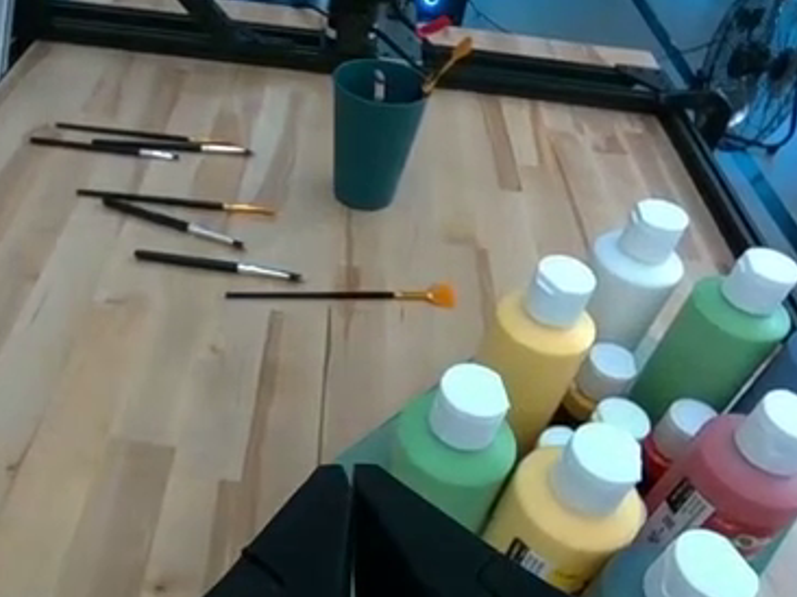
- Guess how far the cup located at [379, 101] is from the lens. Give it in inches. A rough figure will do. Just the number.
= 23
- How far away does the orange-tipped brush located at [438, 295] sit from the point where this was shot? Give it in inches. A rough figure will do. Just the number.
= 22
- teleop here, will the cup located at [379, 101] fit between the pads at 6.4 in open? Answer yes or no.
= Yes
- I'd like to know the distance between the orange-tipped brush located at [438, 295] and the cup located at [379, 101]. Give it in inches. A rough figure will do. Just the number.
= 7
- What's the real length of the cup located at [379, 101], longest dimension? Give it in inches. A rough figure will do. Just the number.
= 5
